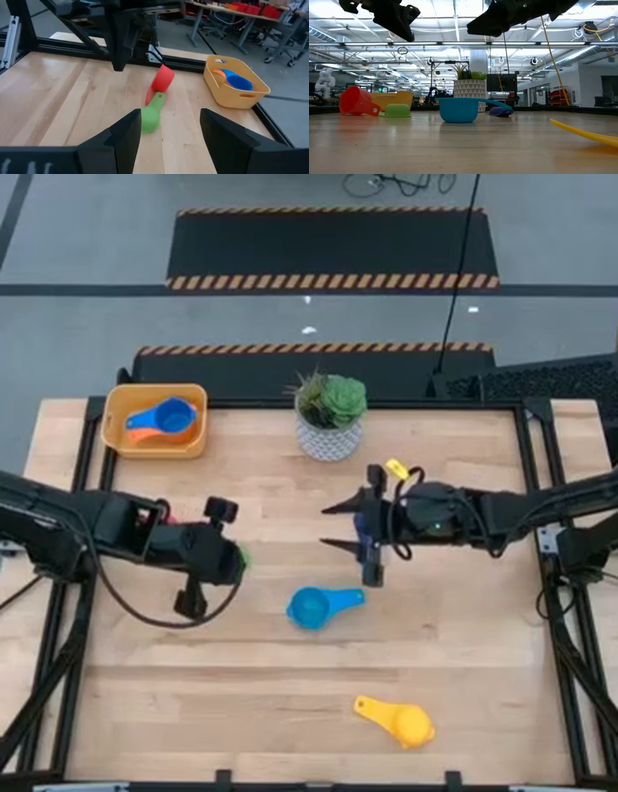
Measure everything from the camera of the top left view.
Am I, at my fingertips, closer than 20 centimetres to the red cup located at (163, 77)? Yes or no?
=> no
Quick one: fingertip distance to the green cup located at (150, 117)? Reply in plain English.
=> It measures 23.9 centimetres.
